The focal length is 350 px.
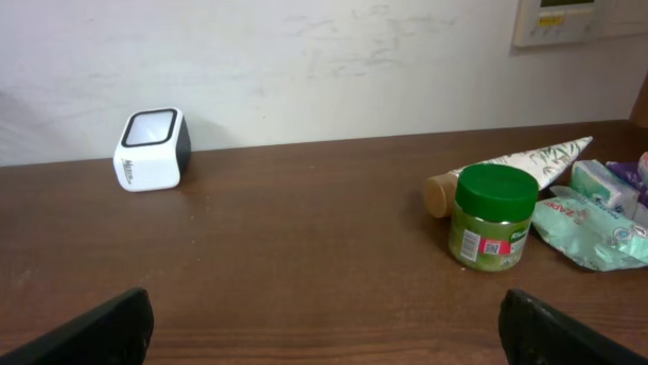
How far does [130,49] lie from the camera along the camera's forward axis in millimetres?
542

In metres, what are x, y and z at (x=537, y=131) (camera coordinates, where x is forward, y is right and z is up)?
(0.605, 0.376, 0.091)

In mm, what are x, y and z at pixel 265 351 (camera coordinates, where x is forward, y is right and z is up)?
(268, -45, -132)

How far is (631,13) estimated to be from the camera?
21.16 inches

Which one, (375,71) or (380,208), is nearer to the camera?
(380,208)

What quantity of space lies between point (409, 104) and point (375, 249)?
1.087ft

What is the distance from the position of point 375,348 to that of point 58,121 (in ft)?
2.116

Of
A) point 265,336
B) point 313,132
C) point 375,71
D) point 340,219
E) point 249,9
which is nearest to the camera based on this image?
point 265,336

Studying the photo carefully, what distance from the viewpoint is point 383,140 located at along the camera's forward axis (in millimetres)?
609

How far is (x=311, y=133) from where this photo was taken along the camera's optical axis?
0.621m

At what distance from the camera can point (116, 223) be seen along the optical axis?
0.439m

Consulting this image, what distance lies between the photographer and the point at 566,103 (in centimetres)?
61.3

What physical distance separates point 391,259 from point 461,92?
0.381 metres

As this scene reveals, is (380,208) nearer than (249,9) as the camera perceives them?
Yes

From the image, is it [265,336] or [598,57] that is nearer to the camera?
[265,336]

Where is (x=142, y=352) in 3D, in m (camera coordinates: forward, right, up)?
(0.092, -0.049, -0.046)

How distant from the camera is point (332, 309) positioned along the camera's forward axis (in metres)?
0.299

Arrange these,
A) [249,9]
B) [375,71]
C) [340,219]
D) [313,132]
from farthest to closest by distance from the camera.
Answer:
1. [313,132]
2. [375,71]
3. [249,9]
4. [340,219]

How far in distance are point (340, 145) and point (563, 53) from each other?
401 millimetres

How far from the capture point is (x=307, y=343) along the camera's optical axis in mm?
272

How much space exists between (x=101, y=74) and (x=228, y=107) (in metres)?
0.210

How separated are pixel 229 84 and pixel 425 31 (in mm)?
330

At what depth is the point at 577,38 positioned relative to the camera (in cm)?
55.2
